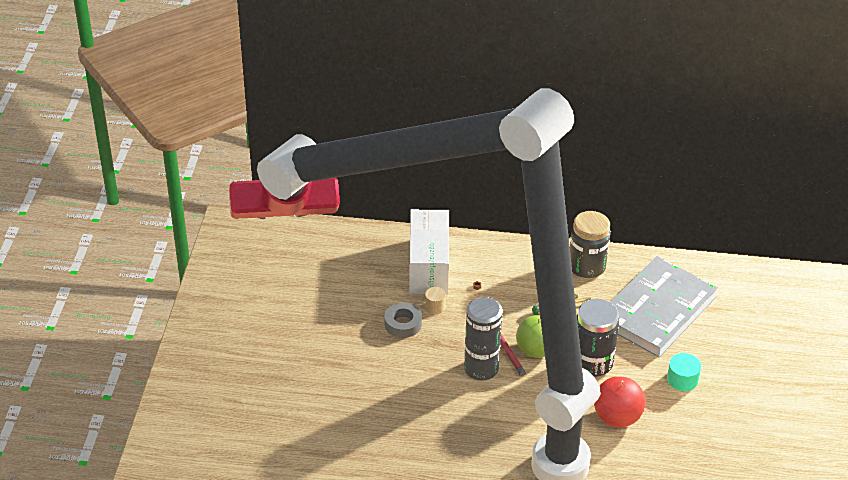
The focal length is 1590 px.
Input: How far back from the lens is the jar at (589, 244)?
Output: About 2.51 m.
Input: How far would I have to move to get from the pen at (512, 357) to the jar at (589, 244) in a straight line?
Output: About 0.23 m.
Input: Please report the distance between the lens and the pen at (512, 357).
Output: About 2.43 m.
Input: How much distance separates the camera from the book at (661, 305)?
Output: About 2.50 m.
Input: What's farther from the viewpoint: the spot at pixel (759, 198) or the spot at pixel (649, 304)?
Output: The spot at pixel (759, 198).
